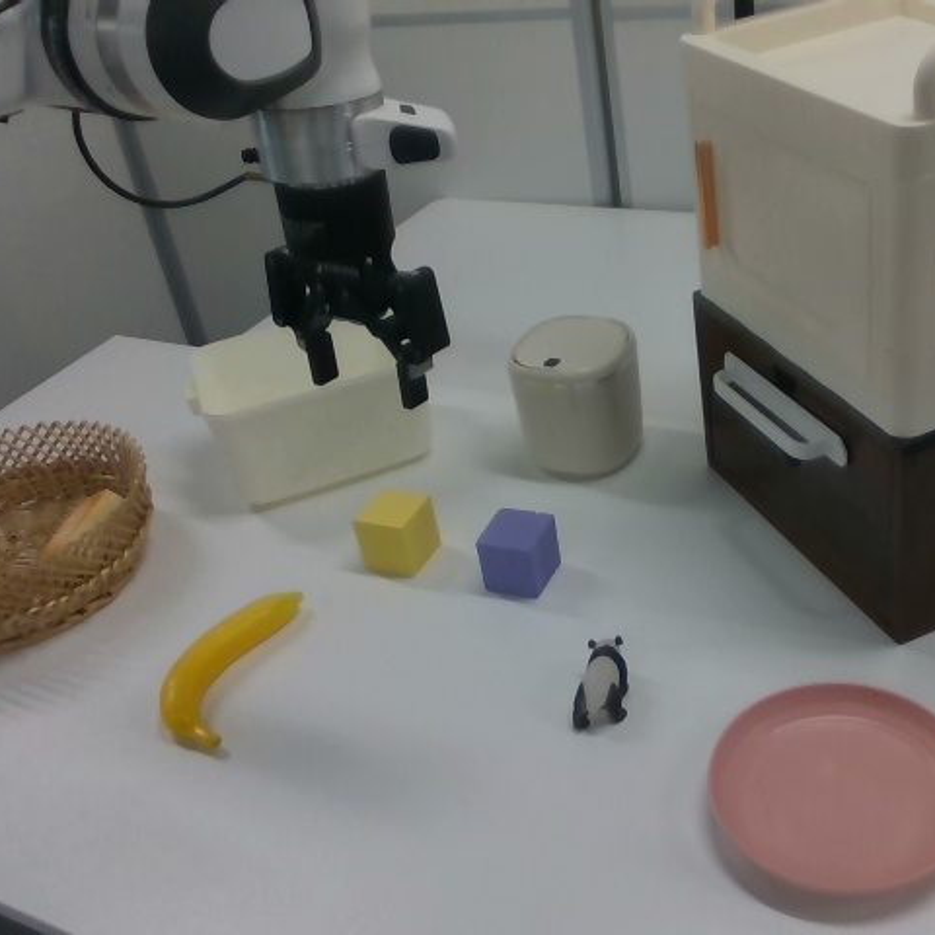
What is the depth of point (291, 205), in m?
0.78
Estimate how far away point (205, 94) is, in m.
0.66
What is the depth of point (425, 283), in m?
0.80
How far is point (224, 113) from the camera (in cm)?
68.1
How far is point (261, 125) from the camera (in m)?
0.75
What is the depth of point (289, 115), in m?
0.74
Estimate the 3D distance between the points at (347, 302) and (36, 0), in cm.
25.7
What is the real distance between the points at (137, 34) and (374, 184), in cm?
18.8
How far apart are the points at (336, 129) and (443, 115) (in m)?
0.08
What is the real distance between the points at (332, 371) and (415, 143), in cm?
20.9
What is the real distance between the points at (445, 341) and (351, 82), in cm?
18.1
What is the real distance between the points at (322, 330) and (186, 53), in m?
0.27
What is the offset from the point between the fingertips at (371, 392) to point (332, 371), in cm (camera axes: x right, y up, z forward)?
-3.4, 1.8, 2.2
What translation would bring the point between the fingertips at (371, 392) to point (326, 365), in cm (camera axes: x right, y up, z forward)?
-3.7, 2.2, 1.6
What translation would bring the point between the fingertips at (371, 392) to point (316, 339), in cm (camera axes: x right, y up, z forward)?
-4.1, 4.0, 0.3
